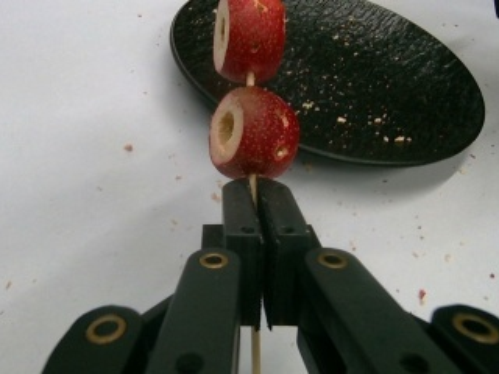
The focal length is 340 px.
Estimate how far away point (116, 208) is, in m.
0.156
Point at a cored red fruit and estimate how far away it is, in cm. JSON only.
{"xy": [248, 28], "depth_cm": 9.0}
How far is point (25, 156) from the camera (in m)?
0.167
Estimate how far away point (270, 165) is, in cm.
9.0
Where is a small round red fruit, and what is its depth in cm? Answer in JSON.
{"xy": [253, 130], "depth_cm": 8.4}
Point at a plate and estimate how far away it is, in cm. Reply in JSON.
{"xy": [379, 89], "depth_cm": 23.1}
